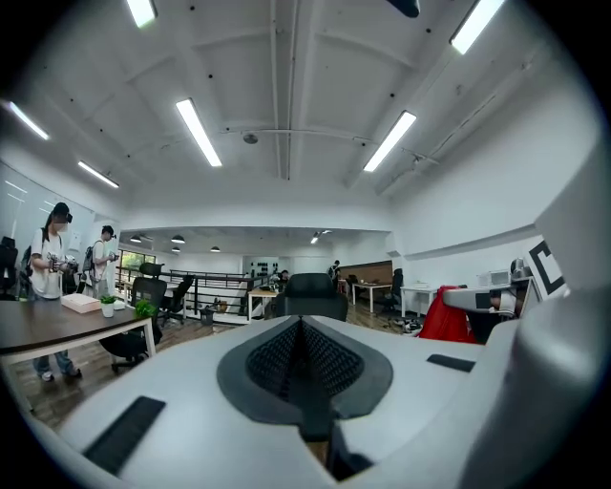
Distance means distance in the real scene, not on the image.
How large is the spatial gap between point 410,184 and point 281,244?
4.371 metres

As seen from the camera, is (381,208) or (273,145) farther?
(381,208)

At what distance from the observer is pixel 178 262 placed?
4366 mm

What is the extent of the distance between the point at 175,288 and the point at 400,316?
504.4 centimetres

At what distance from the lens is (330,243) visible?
18.082ft

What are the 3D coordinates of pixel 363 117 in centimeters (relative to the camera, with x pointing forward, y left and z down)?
(184.5, -98.2, -212.5)

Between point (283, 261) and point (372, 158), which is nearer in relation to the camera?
point (372, 158)

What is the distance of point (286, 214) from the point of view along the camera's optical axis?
10.848 ft

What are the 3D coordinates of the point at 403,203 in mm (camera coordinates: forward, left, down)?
(3207, -2540, -1054)

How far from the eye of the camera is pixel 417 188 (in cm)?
270.8

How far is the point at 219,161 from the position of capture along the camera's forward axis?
6.393 ft

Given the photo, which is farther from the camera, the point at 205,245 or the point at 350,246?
the point at 350,246

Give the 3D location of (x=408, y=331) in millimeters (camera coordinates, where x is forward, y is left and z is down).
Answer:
(1997, -1836, 1545)

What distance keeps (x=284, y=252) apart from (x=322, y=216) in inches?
89.72

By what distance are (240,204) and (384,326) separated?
4218 mm

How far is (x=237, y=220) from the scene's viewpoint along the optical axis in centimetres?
315.6

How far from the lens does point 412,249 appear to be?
297.4cm

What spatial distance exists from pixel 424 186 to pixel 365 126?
1.842 metres

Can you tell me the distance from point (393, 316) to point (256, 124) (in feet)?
16.286

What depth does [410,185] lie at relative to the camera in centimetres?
289.7

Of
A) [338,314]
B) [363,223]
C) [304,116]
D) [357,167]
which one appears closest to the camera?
[338,314]

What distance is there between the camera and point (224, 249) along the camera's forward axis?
4.801 meters

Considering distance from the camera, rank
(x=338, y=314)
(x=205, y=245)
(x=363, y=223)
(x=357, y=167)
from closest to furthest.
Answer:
(x=338, y=314) → (x=357, y=167) → (x=363, y=223) → (x=205, y=245)
